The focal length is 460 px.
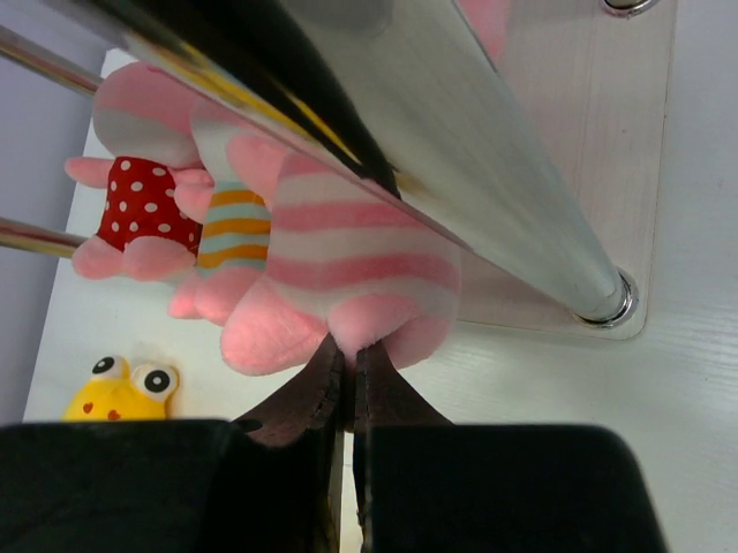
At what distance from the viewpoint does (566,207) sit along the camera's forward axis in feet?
0.298

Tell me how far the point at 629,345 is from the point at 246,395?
1.041 ft

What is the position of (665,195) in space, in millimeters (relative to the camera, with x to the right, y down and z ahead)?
(169, -48, 259)

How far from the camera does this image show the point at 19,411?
70.1 cm

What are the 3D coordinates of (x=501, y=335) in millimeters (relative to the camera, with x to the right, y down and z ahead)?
(85, 37, 299)

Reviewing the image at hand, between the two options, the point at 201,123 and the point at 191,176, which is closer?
the point at 201,123

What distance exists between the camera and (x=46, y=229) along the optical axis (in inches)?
16.19

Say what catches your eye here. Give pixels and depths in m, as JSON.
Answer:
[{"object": "pink-striped toy", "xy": [347, 254], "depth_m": 0.141}]

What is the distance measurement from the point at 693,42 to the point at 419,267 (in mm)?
254

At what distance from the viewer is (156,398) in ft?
1.494

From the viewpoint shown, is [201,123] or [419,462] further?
[201,123]

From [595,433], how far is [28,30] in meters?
0.906

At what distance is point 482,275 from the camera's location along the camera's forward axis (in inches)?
9.66

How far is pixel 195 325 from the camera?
48.1 centimetres

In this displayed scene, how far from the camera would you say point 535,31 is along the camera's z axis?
0.251m

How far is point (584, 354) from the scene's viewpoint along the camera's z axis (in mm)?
269

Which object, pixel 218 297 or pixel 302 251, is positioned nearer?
pixel 302 251

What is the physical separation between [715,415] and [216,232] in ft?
0.942
